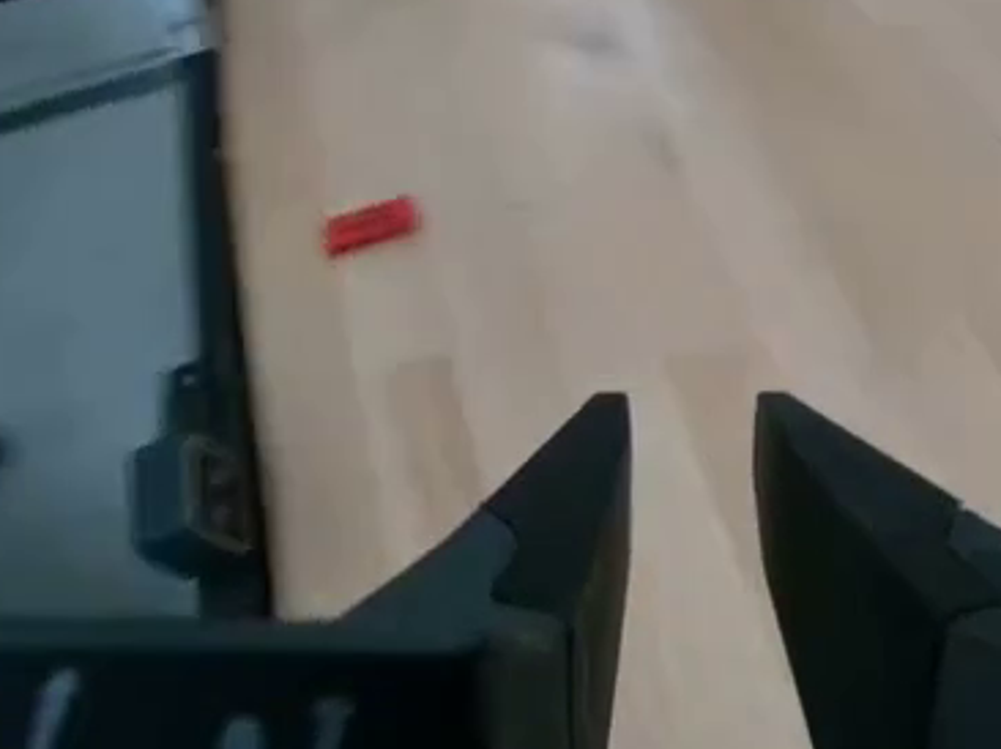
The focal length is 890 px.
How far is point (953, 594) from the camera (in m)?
0.06
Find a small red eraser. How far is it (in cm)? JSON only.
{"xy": [381, 220], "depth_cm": 48.0}
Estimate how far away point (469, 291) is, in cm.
45.3
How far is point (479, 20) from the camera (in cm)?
56.3
